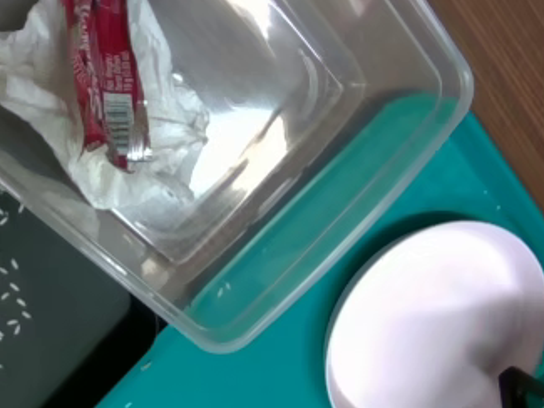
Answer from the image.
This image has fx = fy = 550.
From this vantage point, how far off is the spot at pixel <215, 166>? 13.5 inches.
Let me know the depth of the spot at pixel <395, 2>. 10.3 inches.
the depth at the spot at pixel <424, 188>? 16.2 inches.
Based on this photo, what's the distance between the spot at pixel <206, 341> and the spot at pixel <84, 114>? 4.9 inches.
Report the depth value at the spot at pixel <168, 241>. 13.5 inches.
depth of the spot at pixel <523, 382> 17.1 inches.
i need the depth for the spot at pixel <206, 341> 10.1 inches.
